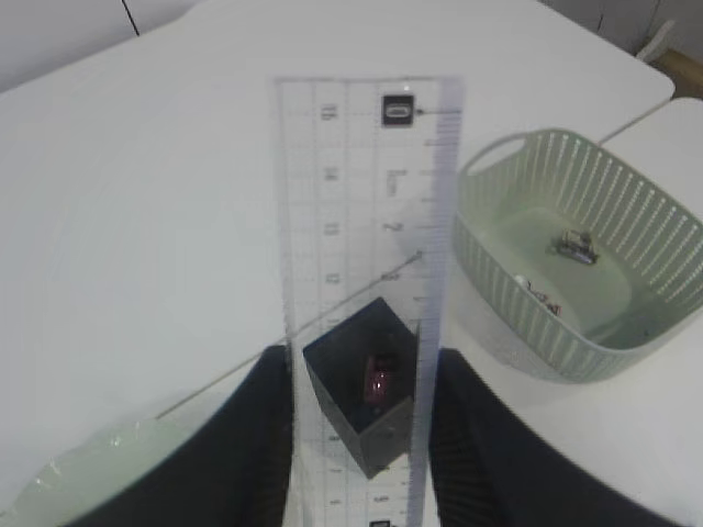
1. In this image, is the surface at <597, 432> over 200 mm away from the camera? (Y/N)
Y
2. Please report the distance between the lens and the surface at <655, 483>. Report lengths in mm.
About 404 mm
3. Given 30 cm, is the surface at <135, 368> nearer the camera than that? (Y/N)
N
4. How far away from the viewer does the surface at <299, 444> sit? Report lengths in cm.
About 12.6 cm
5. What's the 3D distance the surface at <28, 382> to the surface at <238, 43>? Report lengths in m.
About 0.540 m
